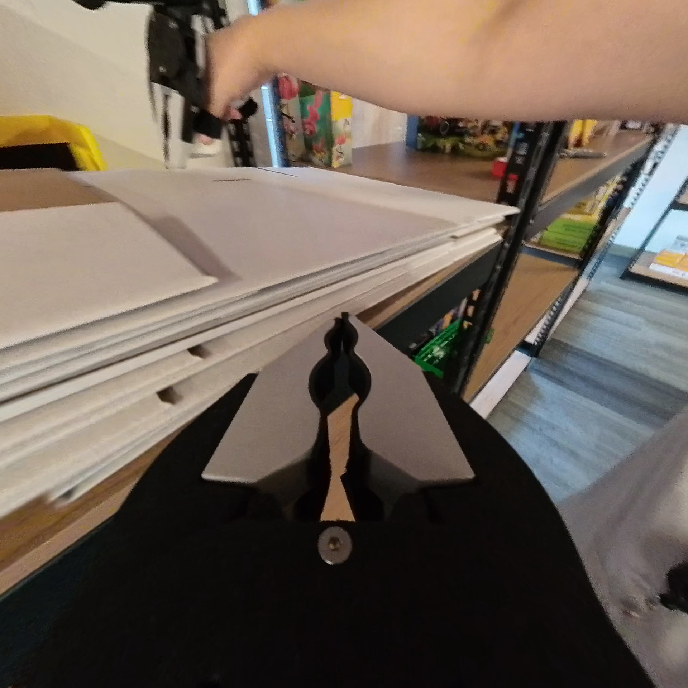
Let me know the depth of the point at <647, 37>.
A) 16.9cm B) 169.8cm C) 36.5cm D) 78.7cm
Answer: A
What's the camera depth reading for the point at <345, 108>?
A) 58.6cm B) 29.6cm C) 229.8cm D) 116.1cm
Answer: A
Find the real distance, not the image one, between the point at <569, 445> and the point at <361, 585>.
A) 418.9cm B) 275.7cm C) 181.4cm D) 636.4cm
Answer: C
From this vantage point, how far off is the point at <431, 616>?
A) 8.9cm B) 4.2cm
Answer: B
